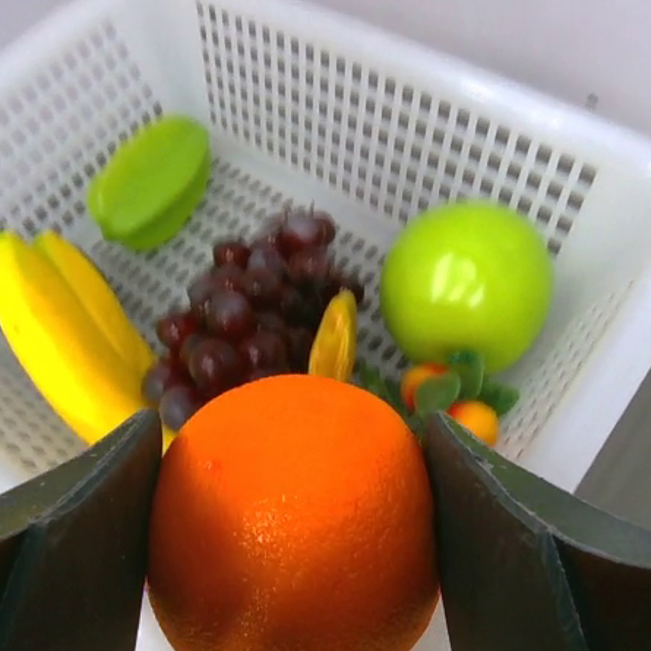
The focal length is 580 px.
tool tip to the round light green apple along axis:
3.7 inches.
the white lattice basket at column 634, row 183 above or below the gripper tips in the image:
Above.
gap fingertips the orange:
2.1 inches.
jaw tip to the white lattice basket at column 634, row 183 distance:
6.9 inches.
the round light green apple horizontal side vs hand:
Right.
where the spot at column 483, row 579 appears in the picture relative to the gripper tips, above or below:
Below.
